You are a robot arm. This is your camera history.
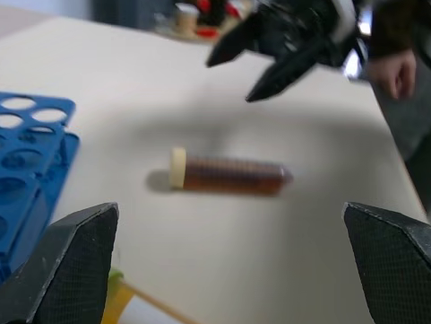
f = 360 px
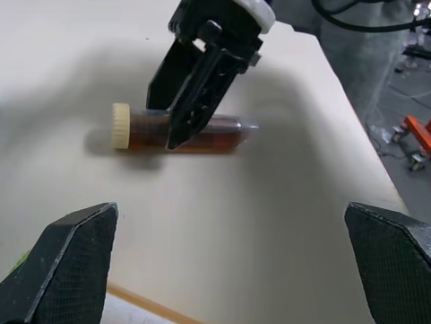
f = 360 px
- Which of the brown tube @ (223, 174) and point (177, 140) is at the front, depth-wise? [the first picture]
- The brown tube @ (223, 174)
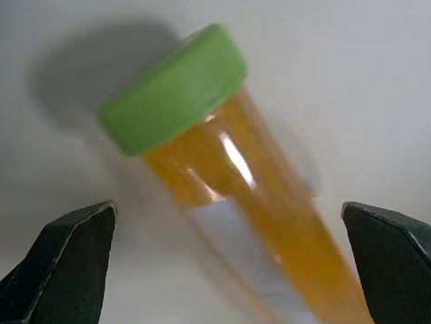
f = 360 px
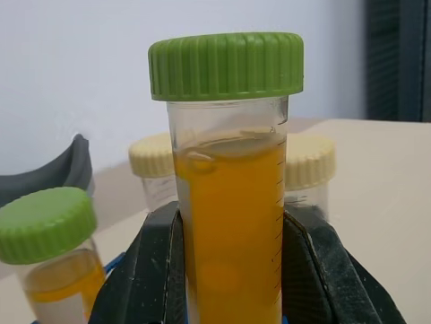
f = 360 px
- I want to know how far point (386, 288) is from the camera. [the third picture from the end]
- 3.1 inches
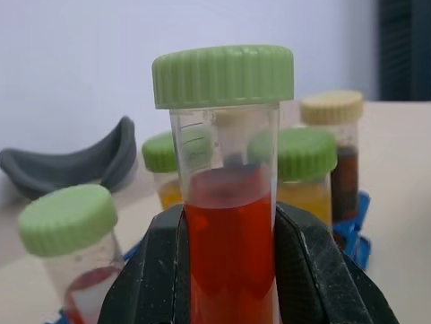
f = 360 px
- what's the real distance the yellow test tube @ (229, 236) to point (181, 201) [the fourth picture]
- 0.5 inches
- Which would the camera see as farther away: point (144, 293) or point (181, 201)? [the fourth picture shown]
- Point (181, 201)
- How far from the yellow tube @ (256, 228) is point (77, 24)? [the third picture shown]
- 2.8 inches
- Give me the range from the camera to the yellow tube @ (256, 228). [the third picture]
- 3.6 inches
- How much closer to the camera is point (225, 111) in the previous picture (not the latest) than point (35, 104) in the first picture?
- 9.2 inches
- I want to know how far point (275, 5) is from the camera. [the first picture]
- 13.1 inches
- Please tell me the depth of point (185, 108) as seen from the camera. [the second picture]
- 9.3 inches
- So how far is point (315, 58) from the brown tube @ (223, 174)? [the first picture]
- 4.8 inches
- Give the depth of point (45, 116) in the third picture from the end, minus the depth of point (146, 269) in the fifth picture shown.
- 1.3 inches
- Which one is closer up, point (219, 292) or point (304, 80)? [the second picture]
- Point (219, 292)
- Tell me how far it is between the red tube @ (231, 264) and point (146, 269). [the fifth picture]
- 1.0 inches
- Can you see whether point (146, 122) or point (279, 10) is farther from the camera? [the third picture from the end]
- Point (279, 10)
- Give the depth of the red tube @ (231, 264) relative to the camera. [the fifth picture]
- 3.3 inches
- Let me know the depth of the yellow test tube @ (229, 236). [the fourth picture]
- 3.0 inches
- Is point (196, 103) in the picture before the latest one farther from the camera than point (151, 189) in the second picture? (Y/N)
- N
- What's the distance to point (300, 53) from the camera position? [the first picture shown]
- 11.8 inches
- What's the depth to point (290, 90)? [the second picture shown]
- 15.9 inches
